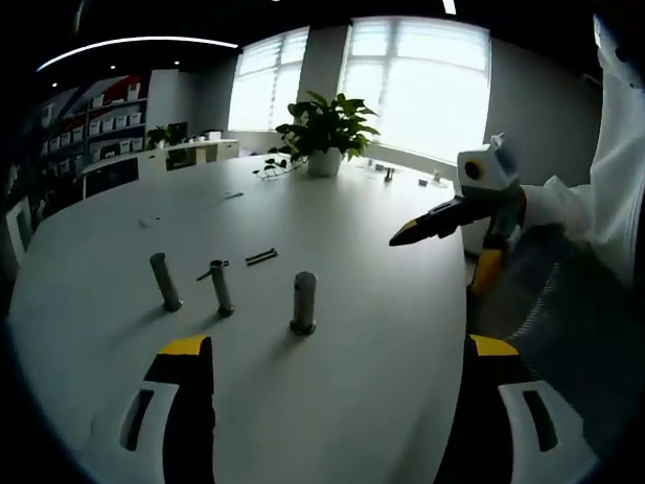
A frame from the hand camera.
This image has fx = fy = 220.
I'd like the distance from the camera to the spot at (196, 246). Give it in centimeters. 32.4 centimeters
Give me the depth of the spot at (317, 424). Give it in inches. 5.0 inches
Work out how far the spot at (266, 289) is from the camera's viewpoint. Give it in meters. 0.262 meters
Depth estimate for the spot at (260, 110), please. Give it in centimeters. 315.9 centimeters
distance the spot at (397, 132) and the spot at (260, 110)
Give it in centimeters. 234.6 centimeters
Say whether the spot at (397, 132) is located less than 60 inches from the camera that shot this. no
